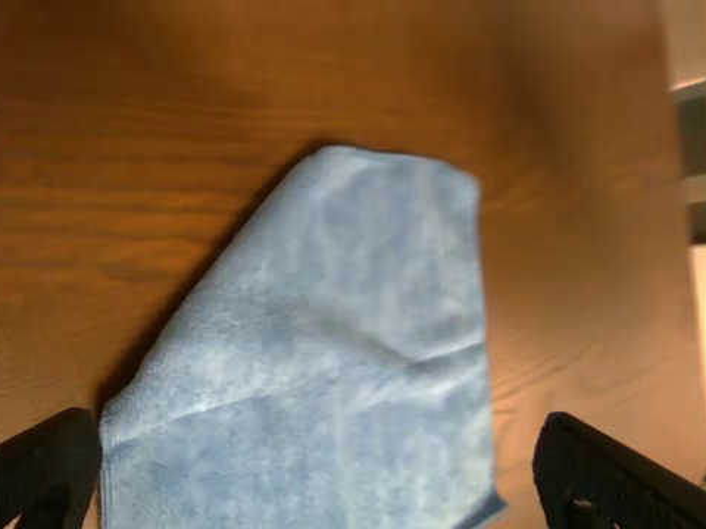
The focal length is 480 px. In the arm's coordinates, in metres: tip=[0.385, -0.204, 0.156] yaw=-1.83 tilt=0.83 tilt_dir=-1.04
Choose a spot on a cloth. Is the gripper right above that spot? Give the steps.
Cloth: at (297, 418)
Spot straight below the gripper: (98, 361)
Gap right in the image ≈ 0.115 m
Gap up in the image ≈ -0.039 m
Image right, in the arm's axes = (cos(yaw), sin(yaw)) = (cos(-1.83), sin(-1.83)) = (-0.256, -0.967)
Image up, in the arm's axes = (-sin(yaw), cos(yaw)) = (0.967, -0.256)
Move = gap right * image right + gap up * image up = 0.115 * (-0.256, -0.967) + (-0.039) * (0.967, -0.256) = (-0.067, -0.101) m
Goal = tip + move = (0.385, -0.204) + (-0.067, -0.101) = (0.318, -0.305) m
Distance to move = sqrt((-0.067)^2 + (-0.101)^2) = 0.121 m
Lined up (within 0.02 m)? 0.121 >= 0.02, so no
